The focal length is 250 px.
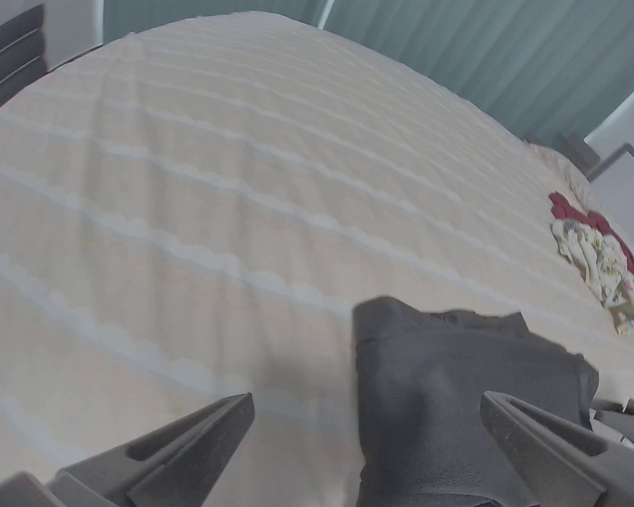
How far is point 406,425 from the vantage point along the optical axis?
0.369 feet

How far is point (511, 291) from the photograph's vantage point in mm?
254

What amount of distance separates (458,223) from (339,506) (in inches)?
12.88

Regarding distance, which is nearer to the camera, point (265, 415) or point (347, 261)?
point (265, 415)

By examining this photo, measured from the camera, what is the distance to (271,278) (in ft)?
0.60

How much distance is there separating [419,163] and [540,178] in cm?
71.2

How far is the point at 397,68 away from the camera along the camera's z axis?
2.587 ft

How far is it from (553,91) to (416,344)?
1.86 m

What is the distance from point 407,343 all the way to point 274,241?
128 millimetres

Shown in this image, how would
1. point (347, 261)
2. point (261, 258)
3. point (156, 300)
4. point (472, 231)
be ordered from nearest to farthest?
point (156, 300) < point (261, 258) < point (347, 261) < point (472, 231)

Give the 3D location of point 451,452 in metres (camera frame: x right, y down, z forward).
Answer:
(0.072, 0.112, 0.099)

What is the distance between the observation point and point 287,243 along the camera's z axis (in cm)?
20.5

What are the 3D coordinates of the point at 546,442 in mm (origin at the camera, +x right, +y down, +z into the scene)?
(62, 52, 38)

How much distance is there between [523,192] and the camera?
1.588ft

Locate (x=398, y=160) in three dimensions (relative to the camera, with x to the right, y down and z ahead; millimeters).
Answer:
(115, -140, 342)

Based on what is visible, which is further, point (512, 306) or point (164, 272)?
point (512, 306)

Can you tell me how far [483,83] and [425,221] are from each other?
1.45 m

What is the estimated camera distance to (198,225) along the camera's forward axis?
0.633 ft

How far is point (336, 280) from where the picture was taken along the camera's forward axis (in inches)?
7.76

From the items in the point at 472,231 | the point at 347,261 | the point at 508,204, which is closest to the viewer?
the point at 347,261

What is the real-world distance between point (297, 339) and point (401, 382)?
73mm

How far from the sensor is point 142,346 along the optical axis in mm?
133

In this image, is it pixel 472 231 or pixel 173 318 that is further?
pixel 472 231
